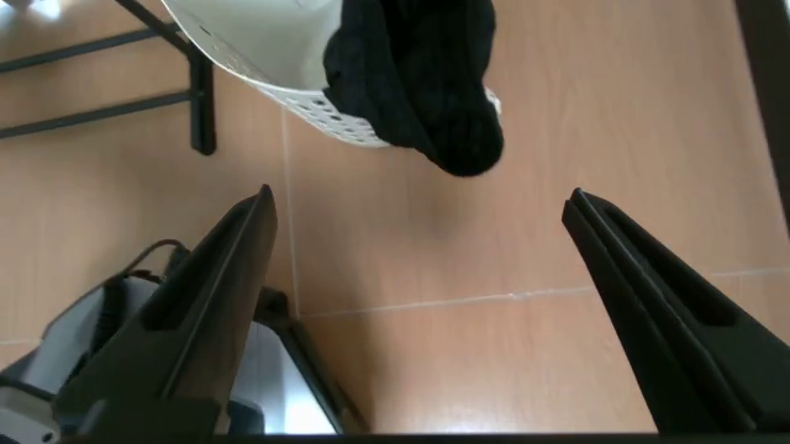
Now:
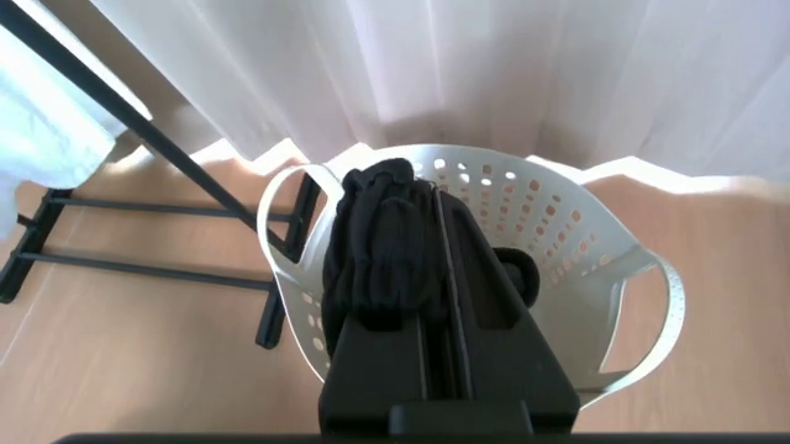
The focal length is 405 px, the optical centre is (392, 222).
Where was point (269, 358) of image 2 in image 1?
[212, 163]
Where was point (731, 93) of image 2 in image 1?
out of view
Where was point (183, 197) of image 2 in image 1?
[64, 42]
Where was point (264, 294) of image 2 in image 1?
[187, 104]
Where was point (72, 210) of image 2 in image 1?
out of view
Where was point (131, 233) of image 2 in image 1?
[22, 95]
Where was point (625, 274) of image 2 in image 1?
out of view
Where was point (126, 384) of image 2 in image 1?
[80, 230]
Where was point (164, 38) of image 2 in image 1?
out of view
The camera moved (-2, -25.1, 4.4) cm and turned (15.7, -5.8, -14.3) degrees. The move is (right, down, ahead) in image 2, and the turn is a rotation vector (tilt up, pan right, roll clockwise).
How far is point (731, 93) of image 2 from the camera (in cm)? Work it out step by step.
Match in image 1: out of view, so can't triangulate
Depth by eye ≈ 59.5 cm
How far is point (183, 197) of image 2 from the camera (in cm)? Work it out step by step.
Match in image 1: (64, 42)
Lens distortion: too large to triangulate
Depth by eye ≈ 106.3 cm
